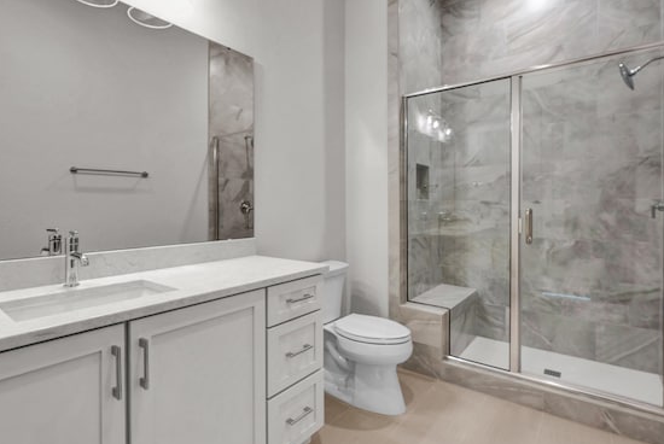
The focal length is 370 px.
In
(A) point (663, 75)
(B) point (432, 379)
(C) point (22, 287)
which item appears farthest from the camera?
(B) point (432, 379)

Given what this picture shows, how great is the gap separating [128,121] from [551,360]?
2.95 m

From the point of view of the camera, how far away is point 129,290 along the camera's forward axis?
136cm

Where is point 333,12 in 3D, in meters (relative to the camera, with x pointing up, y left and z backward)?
(1.55, -0.01, -2.68)

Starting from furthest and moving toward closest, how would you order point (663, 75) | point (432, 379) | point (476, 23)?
point (476, 23), point (432, 379), point (663, 75)

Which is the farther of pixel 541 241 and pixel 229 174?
pixel 541 241

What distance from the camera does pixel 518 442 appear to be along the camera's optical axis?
1803 millimetres

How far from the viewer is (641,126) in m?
2.36

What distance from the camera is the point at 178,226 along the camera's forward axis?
66.8 inches

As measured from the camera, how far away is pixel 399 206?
8.51 ft

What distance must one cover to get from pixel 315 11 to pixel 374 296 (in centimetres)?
206

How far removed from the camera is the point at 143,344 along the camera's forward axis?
0.99 metres

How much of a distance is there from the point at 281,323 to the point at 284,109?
4.55ft

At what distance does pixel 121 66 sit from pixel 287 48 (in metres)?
1.10

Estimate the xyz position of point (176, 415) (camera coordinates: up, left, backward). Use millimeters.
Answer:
(-579, 465, -1087)

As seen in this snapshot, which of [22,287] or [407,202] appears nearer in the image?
[22,287]

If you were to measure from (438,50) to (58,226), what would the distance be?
10.4ft

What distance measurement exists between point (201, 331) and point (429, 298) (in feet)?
6.47

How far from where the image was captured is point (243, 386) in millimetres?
1296

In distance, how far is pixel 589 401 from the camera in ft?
6.43

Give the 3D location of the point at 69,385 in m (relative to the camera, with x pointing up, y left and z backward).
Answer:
(-0.39, 0.63, -0.86)

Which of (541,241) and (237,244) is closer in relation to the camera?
(237,244)

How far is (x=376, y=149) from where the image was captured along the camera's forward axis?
269 cm
